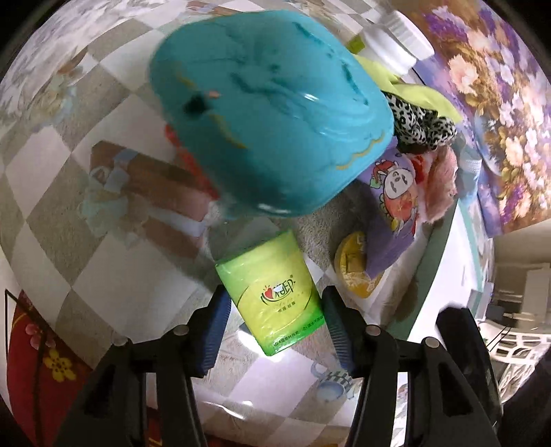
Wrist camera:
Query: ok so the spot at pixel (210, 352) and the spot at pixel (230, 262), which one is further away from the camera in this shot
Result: the spot at pixel (230, 262)
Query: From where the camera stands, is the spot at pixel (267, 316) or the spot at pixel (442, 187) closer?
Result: the spot at pixel (267, 316)
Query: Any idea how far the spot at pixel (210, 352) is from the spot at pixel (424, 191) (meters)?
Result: 0.197 m
